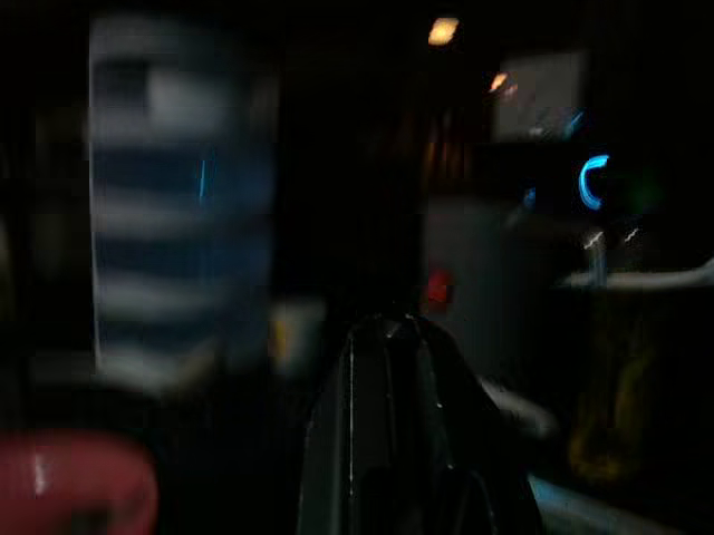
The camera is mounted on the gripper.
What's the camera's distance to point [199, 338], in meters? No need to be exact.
The camera is 0.58 m from point [199, 338].

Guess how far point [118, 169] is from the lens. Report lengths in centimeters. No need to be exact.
Point [118, 169] sits about 54 cm away.

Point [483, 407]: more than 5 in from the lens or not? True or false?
False

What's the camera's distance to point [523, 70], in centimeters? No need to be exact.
The depth is 48 cm.

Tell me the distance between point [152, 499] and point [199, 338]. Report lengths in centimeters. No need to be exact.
approx 27 cm

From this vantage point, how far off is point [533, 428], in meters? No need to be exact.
Roughly 0.42 m.

